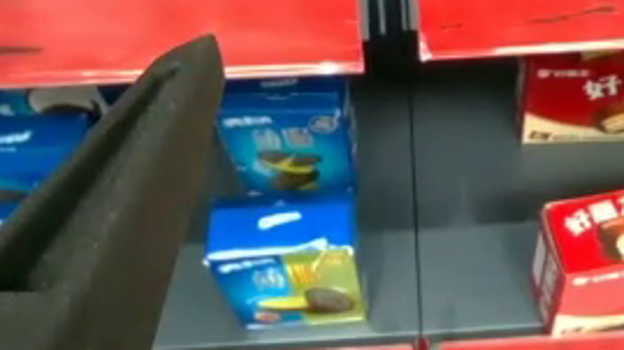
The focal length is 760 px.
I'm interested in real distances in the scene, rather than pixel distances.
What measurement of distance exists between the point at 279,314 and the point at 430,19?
1.248 feet

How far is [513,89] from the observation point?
690mm

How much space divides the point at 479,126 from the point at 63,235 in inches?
24.25

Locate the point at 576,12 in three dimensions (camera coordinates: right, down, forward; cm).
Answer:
(9.1, -5.6, 25.0)

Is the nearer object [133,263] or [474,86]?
[133,263]

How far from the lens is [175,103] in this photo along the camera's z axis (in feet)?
0.354

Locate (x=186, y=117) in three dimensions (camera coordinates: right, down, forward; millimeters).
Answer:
(-17, -8, 111)

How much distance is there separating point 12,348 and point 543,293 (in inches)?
20.70

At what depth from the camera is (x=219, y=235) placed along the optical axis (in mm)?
531

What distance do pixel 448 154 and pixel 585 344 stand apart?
19.8 cm

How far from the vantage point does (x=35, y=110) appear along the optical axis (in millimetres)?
631

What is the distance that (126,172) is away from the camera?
0.098 metres

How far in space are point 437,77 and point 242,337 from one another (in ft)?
0.939

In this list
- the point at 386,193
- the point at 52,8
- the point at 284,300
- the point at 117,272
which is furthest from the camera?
the point at 386,193

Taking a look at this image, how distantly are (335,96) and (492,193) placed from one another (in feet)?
0.589

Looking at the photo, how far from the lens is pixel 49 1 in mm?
276

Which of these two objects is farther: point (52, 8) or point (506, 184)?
point (506, 184)

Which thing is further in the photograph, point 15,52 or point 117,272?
point 15,52

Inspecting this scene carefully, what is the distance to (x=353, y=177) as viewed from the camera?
623mm

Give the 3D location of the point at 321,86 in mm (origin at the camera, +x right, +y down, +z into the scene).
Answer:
(8, -64, 556)

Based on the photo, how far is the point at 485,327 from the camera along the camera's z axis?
1.931ft

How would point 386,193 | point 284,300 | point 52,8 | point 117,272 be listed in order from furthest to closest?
point 386,193
point 284,300
point 52,8
point 117,272

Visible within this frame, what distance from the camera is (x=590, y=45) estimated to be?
0.256 meters
